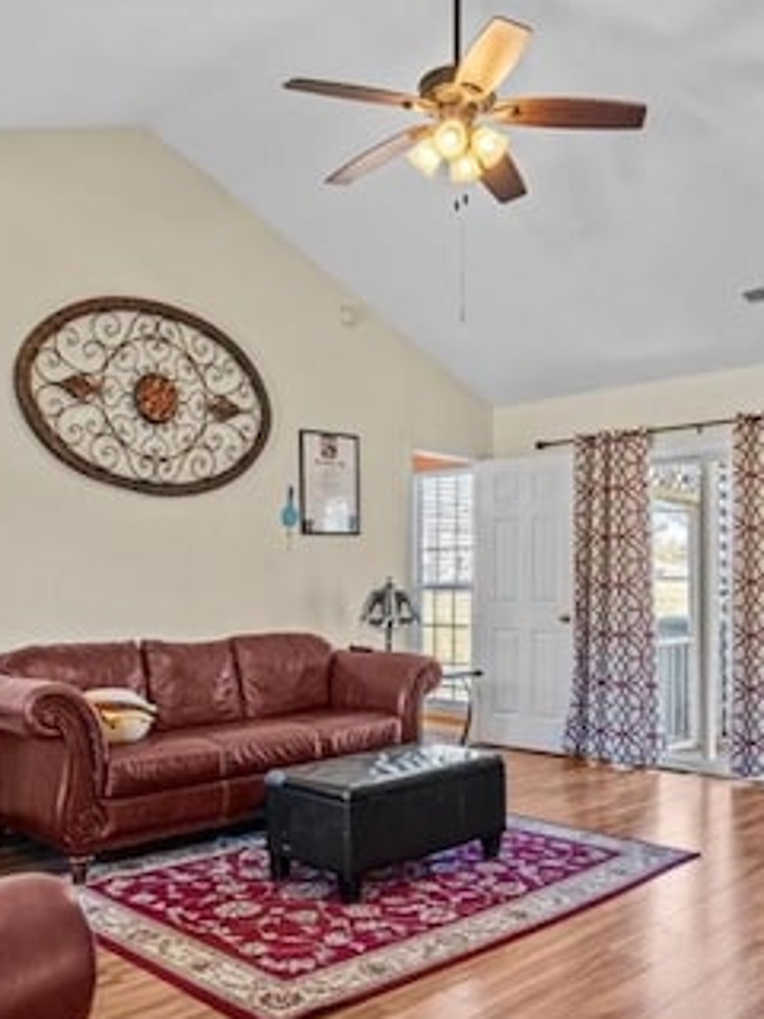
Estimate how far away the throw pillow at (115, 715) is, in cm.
408.4
